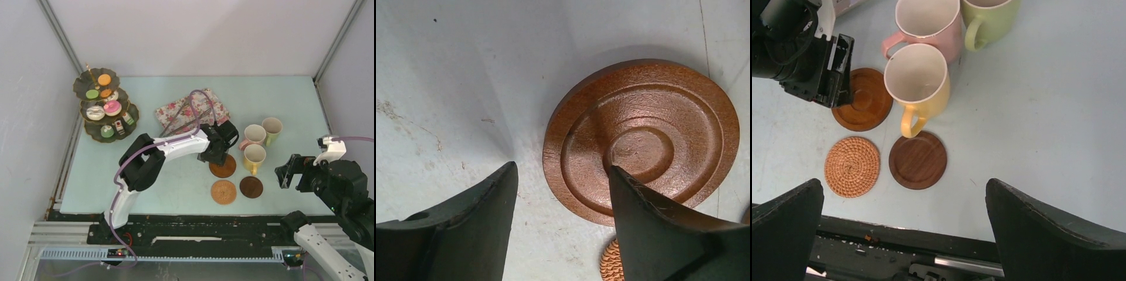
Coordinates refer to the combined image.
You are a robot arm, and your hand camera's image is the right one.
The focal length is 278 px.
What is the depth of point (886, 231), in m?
0.427
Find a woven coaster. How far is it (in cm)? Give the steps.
Pixel: (853, 166)
Endpoints: (852, 136), (852, 197)
Size in pixels = 197 - 136 = 61 px
Physical size: about 10.0 cm
Distance from the camera = focal length * physical size / size in pixels = 278 * 10.0 / 61 = 45.6 cm
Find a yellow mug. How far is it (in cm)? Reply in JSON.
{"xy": [918, 80], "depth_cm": 41.4}
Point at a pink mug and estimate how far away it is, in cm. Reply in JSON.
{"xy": [927, 20], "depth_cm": 39.1}
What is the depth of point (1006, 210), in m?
0.117
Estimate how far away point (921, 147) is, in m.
0.423
